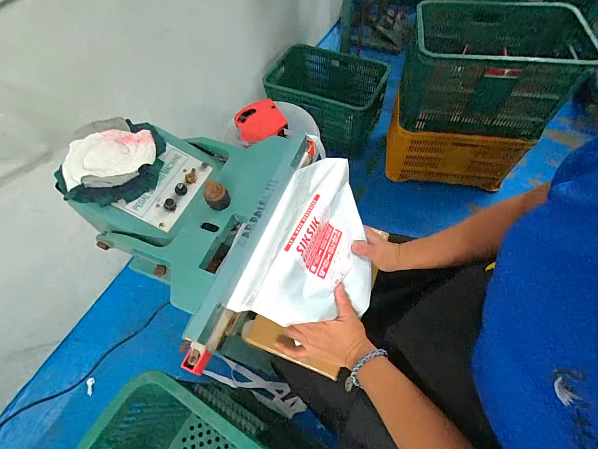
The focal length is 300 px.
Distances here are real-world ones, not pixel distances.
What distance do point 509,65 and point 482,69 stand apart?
0.078 metres

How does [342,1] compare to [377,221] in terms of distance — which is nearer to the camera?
[377,221]

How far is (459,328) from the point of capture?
38.7cm

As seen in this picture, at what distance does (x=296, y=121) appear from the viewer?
82.7 centimetres

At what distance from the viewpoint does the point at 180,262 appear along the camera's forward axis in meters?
0.387

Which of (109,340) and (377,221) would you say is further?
(377,221)

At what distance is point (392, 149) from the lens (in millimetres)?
1222

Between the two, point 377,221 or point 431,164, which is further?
point 377,221

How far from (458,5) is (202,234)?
51.11 inches

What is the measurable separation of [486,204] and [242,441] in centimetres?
133.1

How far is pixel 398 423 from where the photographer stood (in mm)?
351

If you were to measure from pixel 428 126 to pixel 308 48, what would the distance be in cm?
68.3

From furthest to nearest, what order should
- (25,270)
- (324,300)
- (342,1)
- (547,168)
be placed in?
(342,1) → (547,168) → (25,270) → (324,300)

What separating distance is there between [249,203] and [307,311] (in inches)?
6.96

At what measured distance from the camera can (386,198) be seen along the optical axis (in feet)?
4.518

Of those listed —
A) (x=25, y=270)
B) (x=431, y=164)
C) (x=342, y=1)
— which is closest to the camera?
(x=25, y=270)

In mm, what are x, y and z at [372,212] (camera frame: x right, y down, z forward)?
(348, -57, 1385)

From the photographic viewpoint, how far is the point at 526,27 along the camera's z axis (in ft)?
3.584

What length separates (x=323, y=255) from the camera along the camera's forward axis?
1.392ft

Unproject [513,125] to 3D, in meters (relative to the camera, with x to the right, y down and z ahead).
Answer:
(0.780, -0.362, 1.048)

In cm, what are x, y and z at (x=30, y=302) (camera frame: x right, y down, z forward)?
(-82.8, 23.9, 93.9)

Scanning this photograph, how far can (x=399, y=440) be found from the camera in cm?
34.0

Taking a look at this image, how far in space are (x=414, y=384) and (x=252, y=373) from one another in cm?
74.7
